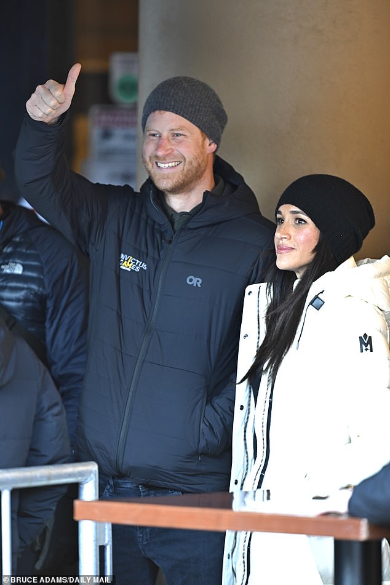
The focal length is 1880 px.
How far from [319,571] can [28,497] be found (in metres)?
1.84

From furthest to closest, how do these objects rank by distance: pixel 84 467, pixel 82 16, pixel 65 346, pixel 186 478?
pixel 82 16
pixel 65 346
pixel 186 478
pixel 84 467

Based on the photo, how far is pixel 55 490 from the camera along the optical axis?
6898 millimetres

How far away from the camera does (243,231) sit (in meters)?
6.66

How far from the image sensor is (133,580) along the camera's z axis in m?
6.28

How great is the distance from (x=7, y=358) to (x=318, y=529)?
3.27 m

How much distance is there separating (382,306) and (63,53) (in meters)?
9.23

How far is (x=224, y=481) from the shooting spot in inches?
250

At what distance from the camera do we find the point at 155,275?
6.52 metres

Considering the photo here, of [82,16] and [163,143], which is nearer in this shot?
[163,143]

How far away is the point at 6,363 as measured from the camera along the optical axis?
6660mm

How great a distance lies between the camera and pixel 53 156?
6.33 meters

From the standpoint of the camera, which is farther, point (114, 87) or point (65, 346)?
point (114, 87)

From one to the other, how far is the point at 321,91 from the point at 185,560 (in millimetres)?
2758

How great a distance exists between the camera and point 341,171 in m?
8.22

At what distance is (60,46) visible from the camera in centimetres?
1412

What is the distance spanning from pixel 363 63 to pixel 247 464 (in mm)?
2860

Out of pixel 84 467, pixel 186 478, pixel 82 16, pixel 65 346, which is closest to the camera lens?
pixel 84 467

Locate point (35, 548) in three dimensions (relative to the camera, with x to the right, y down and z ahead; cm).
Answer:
(-59, 95, 700)

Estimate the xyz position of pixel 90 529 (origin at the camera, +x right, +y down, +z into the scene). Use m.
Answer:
(-0.28, 0.64, 5.11)

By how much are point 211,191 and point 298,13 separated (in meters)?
1.55

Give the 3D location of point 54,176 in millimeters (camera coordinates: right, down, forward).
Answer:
(-480, -397, 6434)

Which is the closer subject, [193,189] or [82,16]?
[193,189]
